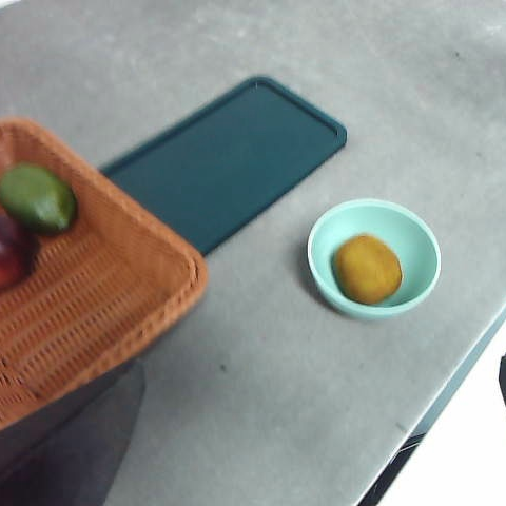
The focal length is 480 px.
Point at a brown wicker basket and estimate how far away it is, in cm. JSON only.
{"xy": [113, 279], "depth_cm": 44.6}
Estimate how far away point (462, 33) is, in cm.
72.4
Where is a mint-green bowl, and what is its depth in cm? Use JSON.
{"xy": [385, 220], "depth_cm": 47.3}
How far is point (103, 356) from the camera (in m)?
0.35
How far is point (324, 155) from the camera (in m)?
0.56
